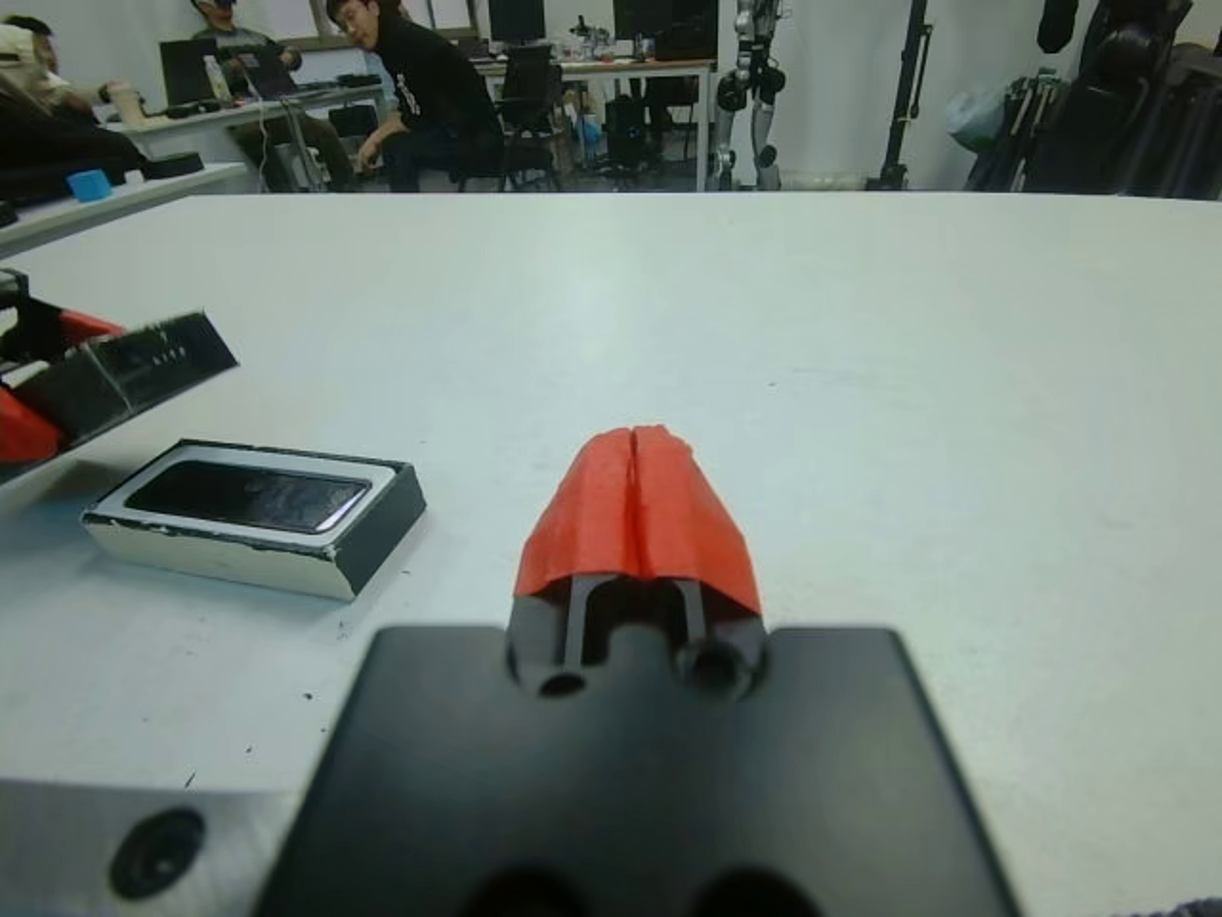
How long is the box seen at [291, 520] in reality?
10.7cm
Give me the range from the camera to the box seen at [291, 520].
18.2cm
